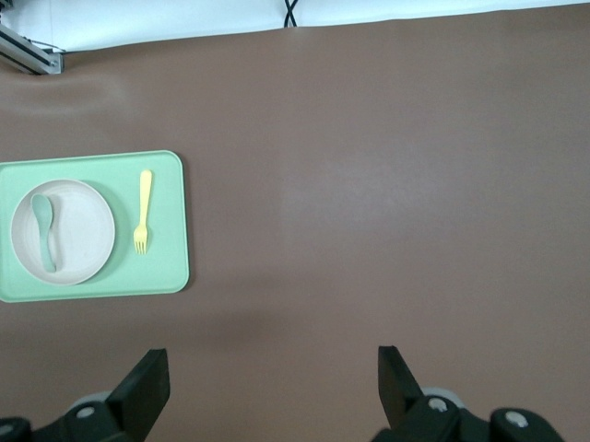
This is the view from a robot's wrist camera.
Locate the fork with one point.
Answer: (143, 210)
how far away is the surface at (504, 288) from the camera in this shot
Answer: Estimated at 25.2 inches.
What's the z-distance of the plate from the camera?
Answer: The camera is 26.2 inches from the plate.
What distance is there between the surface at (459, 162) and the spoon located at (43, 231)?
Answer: About 30.4 inches, straight-line.
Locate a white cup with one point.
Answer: I can't find the white cup in this picture.
